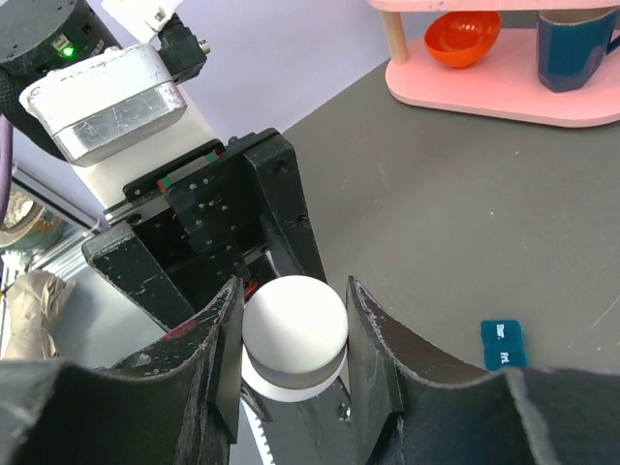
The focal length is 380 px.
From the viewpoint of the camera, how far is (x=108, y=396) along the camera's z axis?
40mm

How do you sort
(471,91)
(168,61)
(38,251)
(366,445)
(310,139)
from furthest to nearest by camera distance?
1. (38,251)
2. (310,139)
3. (471,91)
4. (168,61)
5. (366,445)

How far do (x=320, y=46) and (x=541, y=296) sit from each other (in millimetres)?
580

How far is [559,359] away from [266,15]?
0.66 metres

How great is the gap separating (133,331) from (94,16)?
1.860 feet

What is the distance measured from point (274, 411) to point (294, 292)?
1.291 ft

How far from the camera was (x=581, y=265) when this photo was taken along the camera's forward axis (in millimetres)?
432

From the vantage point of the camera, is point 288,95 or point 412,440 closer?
point 412,440

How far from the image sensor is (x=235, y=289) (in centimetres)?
12.9

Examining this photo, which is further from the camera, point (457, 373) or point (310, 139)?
point (310, 139)

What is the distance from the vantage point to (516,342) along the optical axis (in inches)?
15.64

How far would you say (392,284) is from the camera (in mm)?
511

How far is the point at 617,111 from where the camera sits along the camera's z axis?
0.48 m

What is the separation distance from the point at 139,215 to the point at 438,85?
0.59m

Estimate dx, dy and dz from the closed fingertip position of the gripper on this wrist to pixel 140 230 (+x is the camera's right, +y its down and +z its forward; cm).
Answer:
(-7.6, -2.3, 2.8)

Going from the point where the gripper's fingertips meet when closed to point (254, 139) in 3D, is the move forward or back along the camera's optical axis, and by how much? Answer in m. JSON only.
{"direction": "forward", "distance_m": 0.028}

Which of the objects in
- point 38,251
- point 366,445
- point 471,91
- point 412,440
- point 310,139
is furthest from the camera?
point 38,251

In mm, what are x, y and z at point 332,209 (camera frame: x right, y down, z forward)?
(37, -42, 616)

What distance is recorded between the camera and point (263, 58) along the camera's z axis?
0.69 metres

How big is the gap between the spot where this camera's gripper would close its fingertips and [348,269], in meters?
0.41

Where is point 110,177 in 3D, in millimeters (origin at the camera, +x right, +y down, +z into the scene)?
(-85, -25, 161)

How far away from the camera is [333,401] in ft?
1.51

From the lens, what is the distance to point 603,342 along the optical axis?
38.8cm

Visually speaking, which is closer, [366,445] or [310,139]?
[366,445]

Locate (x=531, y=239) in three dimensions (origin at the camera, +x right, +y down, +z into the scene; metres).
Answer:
(0.276, 0.005, 0.470)

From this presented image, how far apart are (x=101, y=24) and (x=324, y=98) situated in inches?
26.24

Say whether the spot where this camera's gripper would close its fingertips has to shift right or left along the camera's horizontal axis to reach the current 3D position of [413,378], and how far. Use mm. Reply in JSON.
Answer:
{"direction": "right", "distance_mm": 20}
